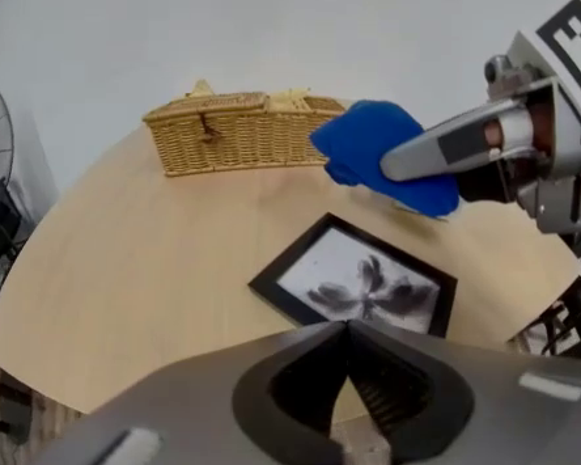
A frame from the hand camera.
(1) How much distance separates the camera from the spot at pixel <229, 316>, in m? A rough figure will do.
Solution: 0.16
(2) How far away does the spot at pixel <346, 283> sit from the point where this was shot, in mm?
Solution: 158
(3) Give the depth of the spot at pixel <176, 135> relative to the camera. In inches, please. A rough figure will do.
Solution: 10
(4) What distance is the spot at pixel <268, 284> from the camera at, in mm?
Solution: 163
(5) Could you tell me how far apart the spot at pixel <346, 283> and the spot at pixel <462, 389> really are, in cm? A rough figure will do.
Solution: 13
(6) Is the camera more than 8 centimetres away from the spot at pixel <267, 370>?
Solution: no
